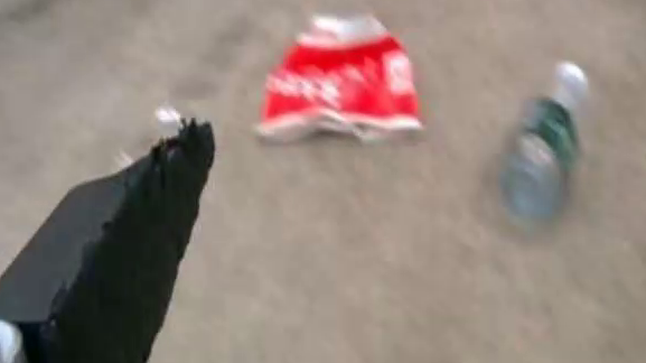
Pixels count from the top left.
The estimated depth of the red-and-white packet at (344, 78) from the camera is 565mm.
